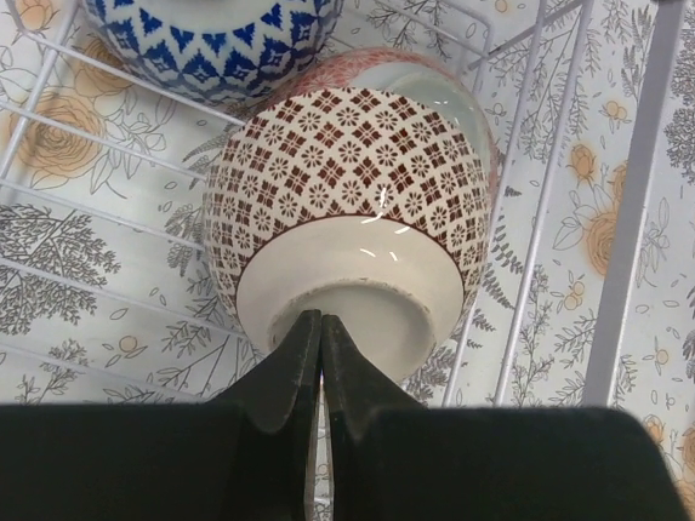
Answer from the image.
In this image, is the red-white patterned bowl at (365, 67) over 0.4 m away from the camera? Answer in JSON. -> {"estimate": false}
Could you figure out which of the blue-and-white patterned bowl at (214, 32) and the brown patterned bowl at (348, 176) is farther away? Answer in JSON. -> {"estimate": "blue-and-white patterned bowl"}
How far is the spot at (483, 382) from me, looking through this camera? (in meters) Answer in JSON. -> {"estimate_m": 0.264}
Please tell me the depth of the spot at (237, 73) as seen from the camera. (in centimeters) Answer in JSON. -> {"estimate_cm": 18.1}
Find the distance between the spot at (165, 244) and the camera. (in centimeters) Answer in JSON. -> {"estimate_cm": 21.8}
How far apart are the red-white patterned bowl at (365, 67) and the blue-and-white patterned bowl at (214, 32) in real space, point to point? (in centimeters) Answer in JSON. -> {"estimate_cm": 5.8}
